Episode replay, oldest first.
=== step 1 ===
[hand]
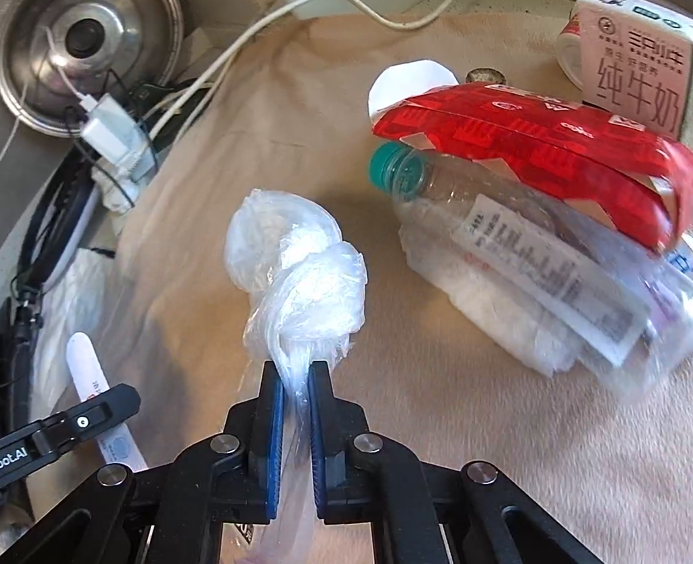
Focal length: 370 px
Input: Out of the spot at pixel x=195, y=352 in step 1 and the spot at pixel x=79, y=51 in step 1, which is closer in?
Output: spot at pixel x=195, y=352 in step 1
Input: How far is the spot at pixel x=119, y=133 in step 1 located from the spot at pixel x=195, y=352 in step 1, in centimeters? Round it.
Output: 24
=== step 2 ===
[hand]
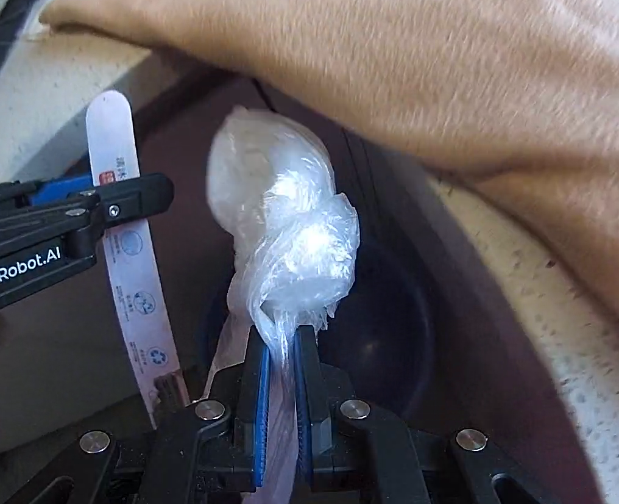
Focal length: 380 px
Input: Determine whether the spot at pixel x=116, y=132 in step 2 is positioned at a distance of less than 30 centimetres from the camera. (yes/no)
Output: Yes
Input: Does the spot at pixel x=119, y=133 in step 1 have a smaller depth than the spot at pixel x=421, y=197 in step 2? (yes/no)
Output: No
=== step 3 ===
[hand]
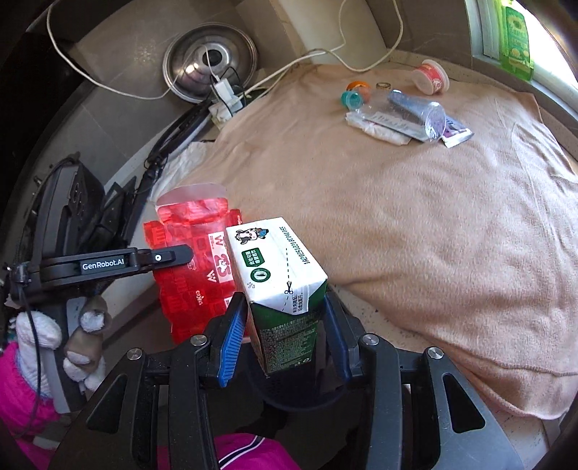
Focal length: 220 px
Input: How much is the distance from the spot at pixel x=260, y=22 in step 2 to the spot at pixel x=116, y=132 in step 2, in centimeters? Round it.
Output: 7
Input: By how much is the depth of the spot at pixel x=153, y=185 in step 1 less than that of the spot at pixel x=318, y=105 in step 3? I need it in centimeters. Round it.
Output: 7
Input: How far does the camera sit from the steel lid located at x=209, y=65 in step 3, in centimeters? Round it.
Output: 47
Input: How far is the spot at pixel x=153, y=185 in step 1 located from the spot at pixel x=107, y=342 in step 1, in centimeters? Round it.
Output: 15
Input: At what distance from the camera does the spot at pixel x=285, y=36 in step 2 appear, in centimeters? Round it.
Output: 12
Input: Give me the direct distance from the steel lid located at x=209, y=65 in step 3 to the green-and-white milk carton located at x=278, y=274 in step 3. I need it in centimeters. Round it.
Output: 68
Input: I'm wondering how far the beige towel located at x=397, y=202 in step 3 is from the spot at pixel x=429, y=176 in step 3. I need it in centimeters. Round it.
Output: 5
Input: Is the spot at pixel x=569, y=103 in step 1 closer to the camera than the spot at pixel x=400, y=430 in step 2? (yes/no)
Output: No
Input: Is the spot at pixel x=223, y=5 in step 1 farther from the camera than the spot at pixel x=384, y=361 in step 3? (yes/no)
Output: Yes
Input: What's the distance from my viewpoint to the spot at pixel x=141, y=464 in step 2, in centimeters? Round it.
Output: 6
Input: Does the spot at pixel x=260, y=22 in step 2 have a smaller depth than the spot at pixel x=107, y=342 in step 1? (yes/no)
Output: Yes
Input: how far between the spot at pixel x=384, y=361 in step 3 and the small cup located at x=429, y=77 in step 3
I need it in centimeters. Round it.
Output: 43
